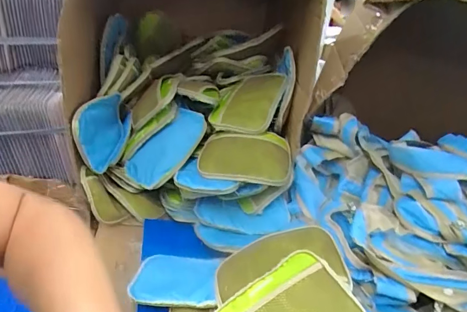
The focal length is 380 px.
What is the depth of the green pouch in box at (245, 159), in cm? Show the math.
Endpoints: (197, 160), (292, 161)
Physical size ≈ 19.6 cm
Size in pixels = sqrt((292 - 197)^2 + (161 - 160)^2) = 95 px
Depth = focal length * physical size / size in pixels = 380 * 19.6 / 95 = 78.4 cm
